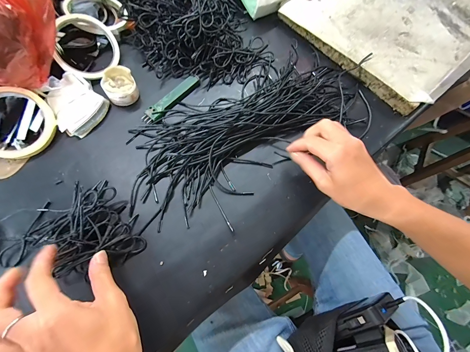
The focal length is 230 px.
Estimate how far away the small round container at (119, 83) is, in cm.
34.2
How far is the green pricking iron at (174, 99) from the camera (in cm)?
35.4
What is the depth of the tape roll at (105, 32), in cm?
35.3
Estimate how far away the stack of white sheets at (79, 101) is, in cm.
33.6
